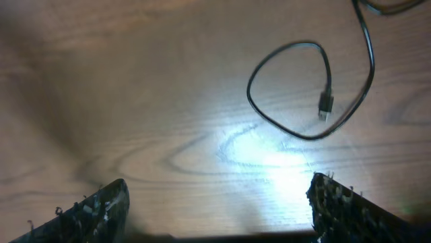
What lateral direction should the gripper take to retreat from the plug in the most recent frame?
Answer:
Left.
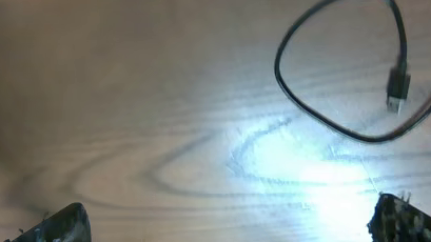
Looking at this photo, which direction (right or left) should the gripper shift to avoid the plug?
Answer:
Left.
